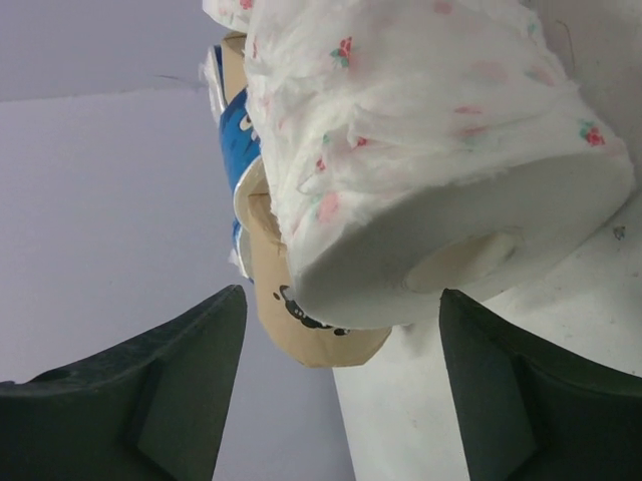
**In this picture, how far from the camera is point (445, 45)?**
Approximately 0.114 m.

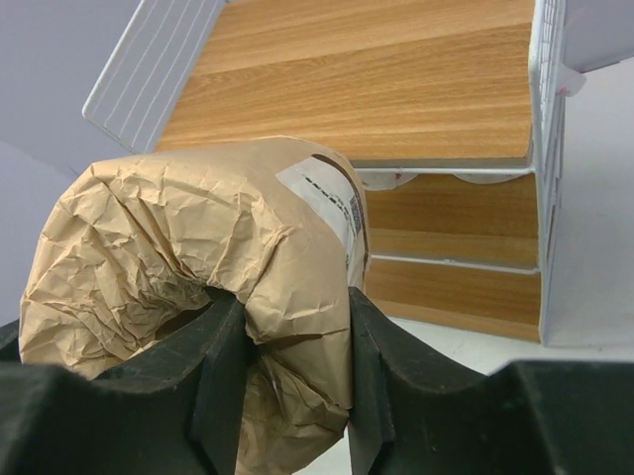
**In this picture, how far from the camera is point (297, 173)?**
Approximately 0.136 m.

